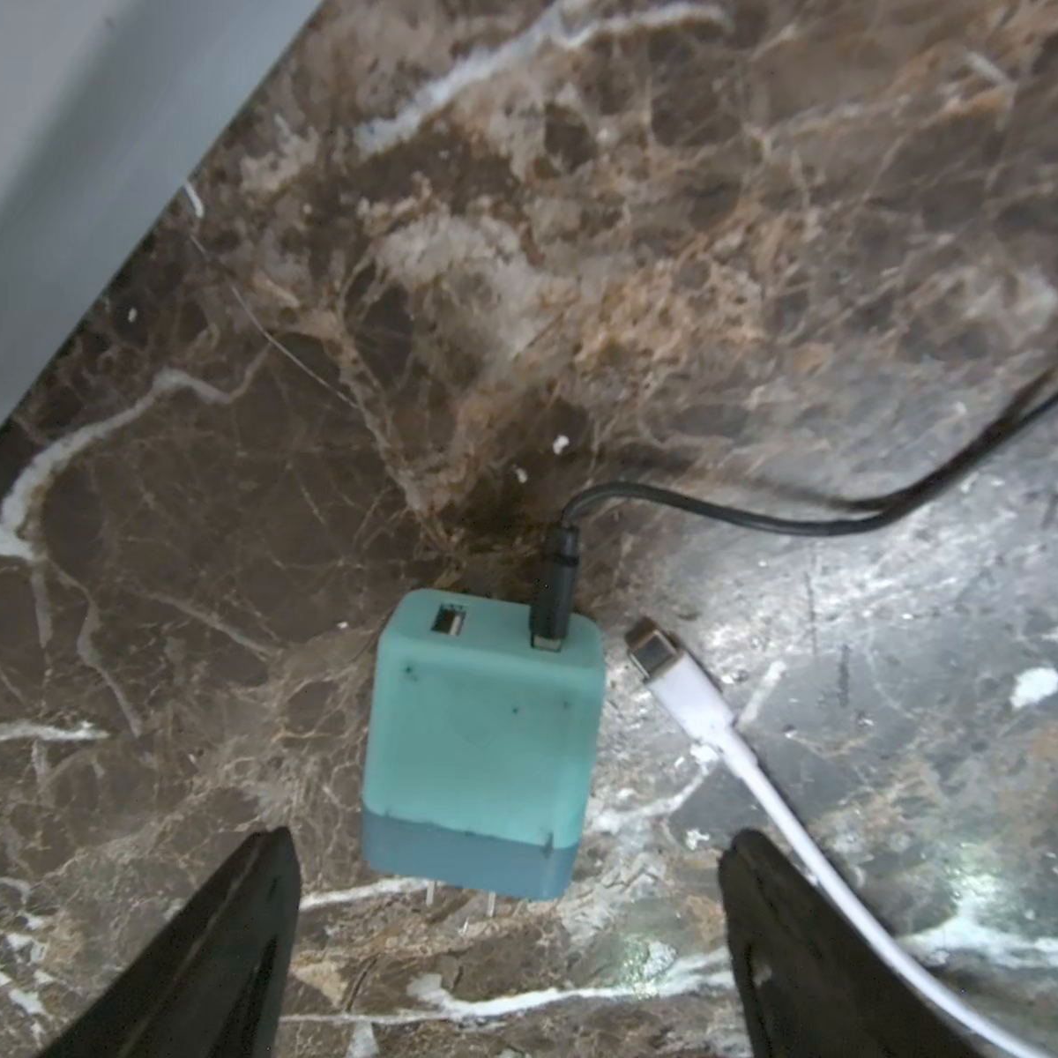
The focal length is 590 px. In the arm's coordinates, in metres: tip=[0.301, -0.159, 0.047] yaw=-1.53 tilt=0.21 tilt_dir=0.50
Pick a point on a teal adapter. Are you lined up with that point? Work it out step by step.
Teal adapter: at (483, 741)
Going straight down, the gripper lands at: (510, 812)
Offset right in the picture ≈ -0.005 m
Offset up in the picture ≈ 0.013 m
Picture right, in the arm's axes = (cos(yaw), sin(yaw)) = (cos(-1.53), sin(-1.53)) = (0.041, -0.999)
Picture up, in the arm's axes = (-sin(yaw), cos(yaw)) = (0.999, 0.041)
Move = offset right × picture right + offset up × picture up = -0.005 × (0.041, -0.999) + 0.013 × (0.999, 0.041) = (0.013, 0.006) m
New position = tip + move = (0.301, -0.159) + (0.013, 0.006) = (0.314, -0.153) m
Distance to move = √(0.013² + 0.006²) = 0.014 m
Lined up (within 0.02 m)? 0.014 < 0.02, so yes
